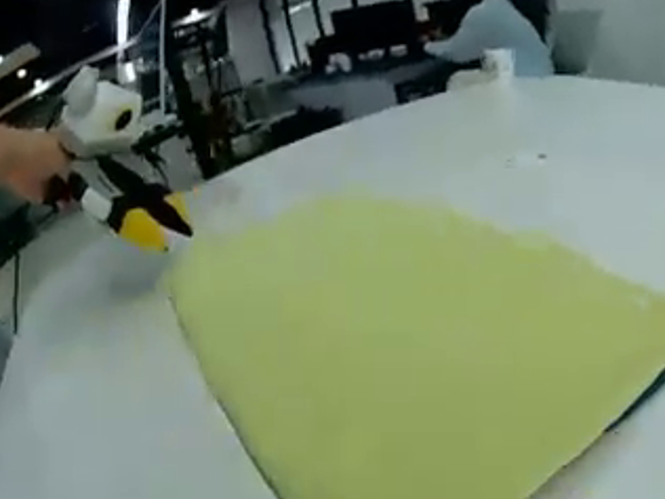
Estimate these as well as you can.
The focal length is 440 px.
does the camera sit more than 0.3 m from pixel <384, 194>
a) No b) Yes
b)

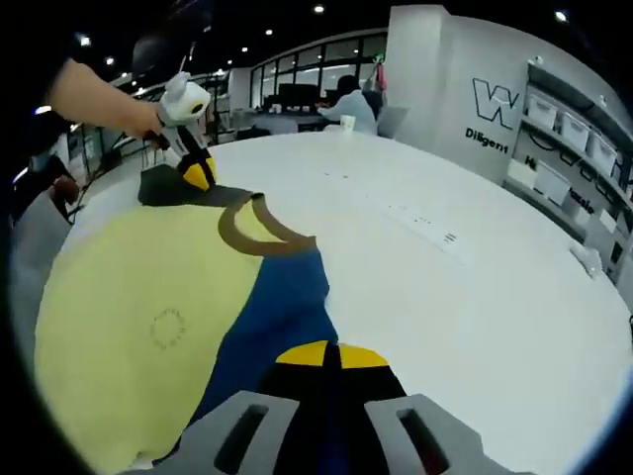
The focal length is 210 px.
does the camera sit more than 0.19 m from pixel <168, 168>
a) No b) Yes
b)

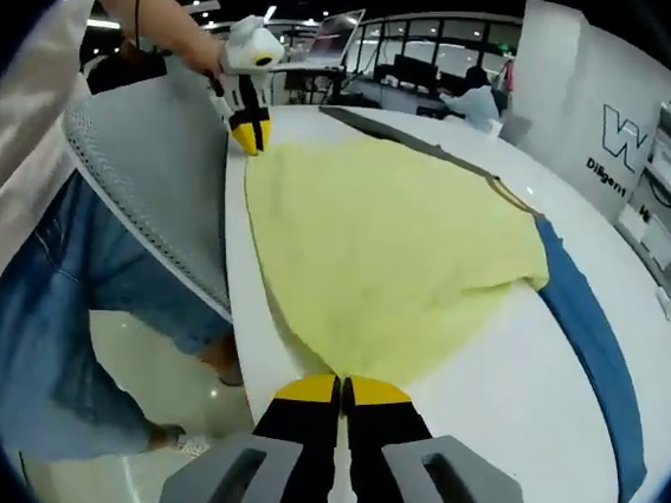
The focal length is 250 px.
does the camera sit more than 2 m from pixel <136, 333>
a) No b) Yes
a)

